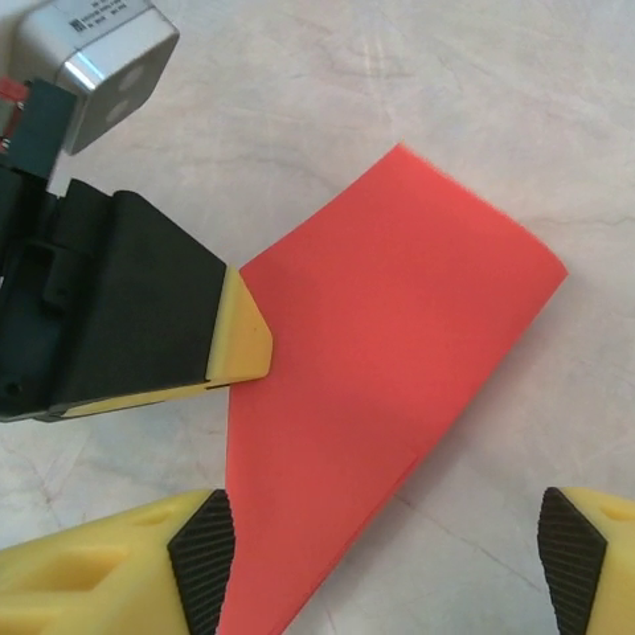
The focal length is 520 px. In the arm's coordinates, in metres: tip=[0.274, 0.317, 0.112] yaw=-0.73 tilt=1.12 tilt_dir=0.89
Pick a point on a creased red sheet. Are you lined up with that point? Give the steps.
Creased red sheet: pixel (402, 291)
Where the gripper would land if it went straight down: (419, 608)
Offset right in the image ≈ 0.001 m
Offset up in the image ≈ 0.104 m
Image right, in the arm's axes = (cos(yaw), sin(yaw)) = (cos(-0.73), sin(-0.73)) = (0.745, -0.667)
Image up, in the arm's axes = (-sin(yaw), cos(yaw)) = (0.667, 0.745)
Move = offset right × image right + offset up × image up = 0.001 × (0.745, -0.667) + 0.104 × (0.667, 0.745) = (0.070, 0.077) m
Target = tip + move = (0.274, 0.317) + (0.070, 0.077) = (0.344, 0.394) m
Distance to move = √(0.070² + 0.077²) = 0.104 m
Lined up (within 0.02 m)? 0.104 ≥ 0.02, so no
